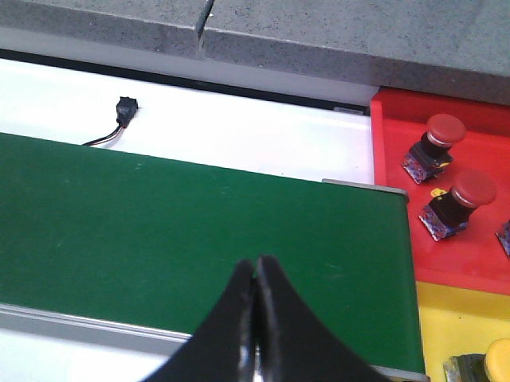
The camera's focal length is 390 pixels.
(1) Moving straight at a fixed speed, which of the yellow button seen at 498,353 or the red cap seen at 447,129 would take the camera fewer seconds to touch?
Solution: the yellow button
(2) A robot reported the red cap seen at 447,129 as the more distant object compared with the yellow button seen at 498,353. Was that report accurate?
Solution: yes
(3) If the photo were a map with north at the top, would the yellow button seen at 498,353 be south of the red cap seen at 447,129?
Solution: yes
